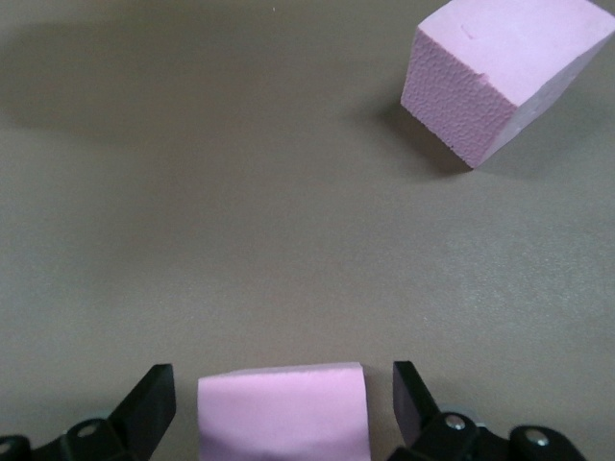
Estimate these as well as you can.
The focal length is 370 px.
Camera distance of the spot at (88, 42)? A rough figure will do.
10in

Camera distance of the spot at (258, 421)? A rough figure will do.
5in

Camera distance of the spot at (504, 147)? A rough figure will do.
8in

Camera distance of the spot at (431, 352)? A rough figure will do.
7in

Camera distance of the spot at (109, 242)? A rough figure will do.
9in

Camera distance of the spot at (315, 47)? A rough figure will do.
10in

